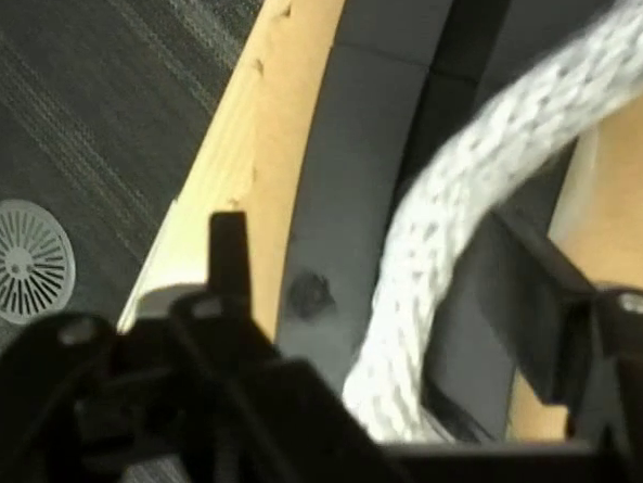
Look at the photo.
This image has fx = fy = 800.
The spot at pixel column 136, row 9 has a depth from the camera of 128.6 centimetres.
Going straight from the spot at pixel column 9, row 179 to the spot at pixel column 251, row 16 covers 54.3 centimetres.
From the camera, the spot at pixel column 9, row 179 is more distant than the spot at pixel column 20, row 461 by 131.7 centimetres.
